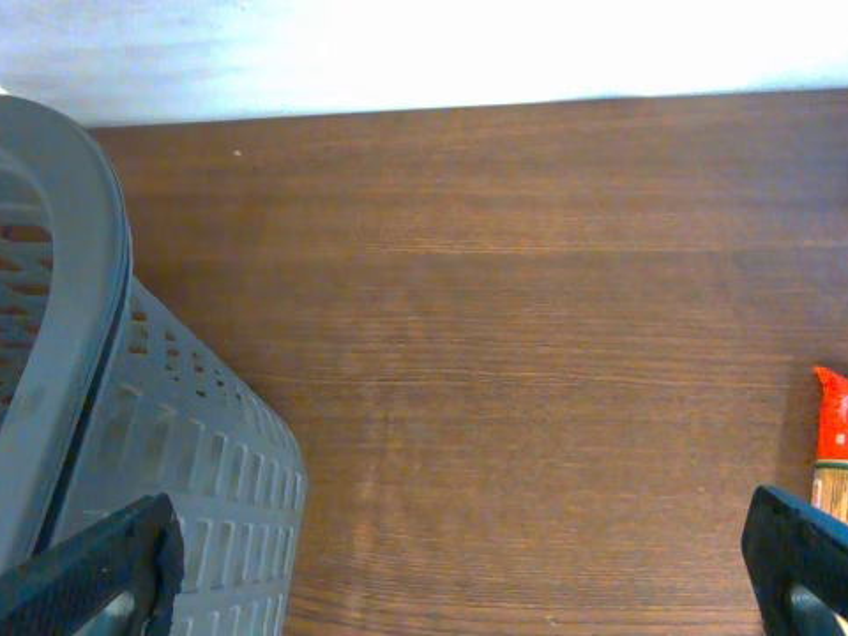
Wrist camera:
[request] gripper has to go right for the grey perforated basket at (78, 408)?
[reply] No.
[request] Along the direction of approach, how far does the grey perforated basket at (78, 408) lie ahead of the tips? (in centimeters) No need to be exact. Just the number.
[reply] 5
